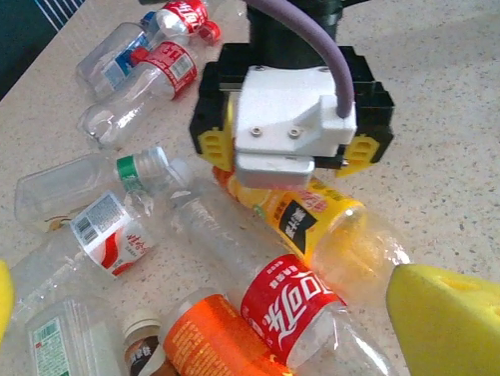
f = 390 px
Operator: Would the hand remain short of the orange-label bottle at [302, 214] following a 30 cm forward move along its axis?
Robot: Nope
Operator: how far the white-and-red label at [286, 296] from gripper fingers
Use cm. Number only.
Robot: 18.1
Operator: Say whether the arm needs to shift left or right to align with the orange-label bottle at [302, 214].
Robot: right
